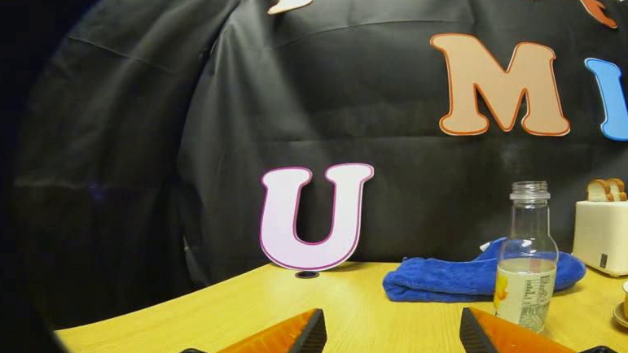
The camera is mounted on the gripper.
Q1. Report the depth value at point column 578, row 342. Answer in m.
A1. 0.107

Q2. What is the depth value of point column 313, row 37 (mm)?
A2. 713

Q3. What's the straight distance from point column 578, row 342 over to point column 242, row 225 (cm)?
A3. 76.9

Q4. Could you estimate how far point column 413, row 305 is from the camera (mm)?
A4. 339

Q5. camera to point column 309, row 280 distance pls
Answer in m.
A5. 0.521

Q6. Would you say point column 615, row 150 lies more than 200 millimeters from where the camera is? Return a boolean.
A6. true

